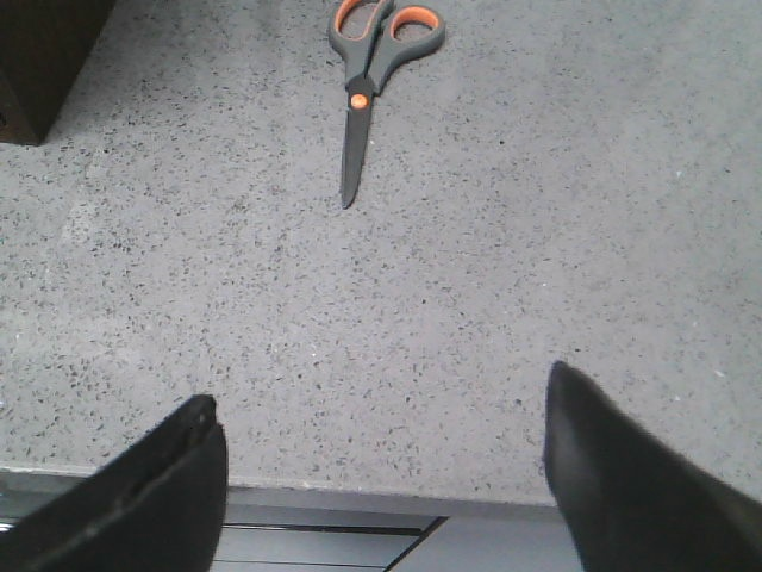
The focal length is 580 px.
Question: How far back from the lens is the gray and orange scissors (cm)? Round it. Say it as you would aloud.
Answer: Thirty-nine centimetres

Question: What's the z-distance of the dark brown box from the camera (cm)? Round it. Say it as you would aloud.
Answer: Thirty-two centimetres

